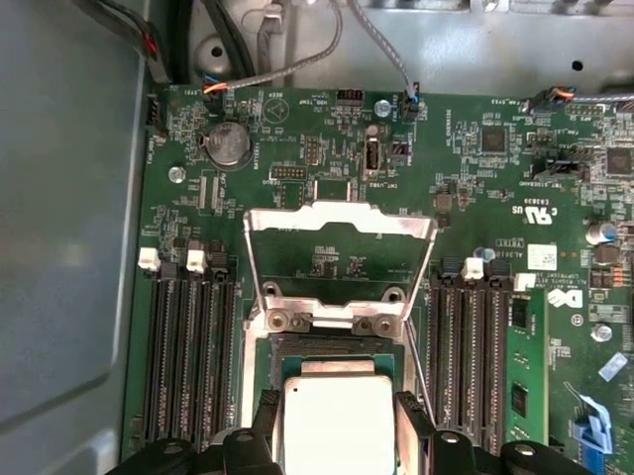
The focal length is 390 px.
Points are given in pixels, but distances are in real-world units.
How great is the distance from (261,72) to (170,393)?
16.2 centimetres

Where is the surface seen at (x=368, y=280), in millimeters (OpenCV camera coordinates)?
(23, 17, 177)

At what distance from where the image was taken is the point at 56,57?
125 millimetres

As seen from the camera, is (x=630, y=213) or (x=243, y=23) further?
(x=243, y=23)

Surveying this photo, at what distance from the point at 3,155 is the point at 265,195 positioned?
97mm

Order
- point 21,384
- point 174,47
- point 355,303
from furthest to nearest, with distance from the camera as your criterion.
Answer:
1. point 174,47
2. point 355,303
3. point 21,384

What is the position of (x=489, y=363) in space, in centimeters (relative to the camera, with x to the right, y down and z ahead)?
(7.5, 5.3, 16.9)

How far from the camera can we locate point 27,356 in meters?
0.119

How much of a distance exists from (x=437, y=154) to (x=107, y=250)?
151mm

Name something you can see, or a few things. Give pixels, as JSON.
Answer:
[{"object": "raised cpu cover", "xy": [342, 219]}]

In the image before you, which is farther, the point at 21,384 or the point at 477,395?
the point at 477,395

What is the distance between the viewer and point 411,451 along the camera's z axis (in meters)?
0.118

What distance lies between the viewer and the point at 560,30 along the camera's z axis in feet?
0.656

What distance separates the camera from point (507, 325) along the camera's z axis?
0.169 m

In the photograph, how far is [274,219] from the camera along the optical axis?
12.4cm

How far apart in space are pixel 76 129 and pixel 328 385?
0.130m

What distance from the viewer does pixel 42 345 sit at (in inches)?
4.94

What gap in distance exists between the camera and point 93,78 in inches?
5.73
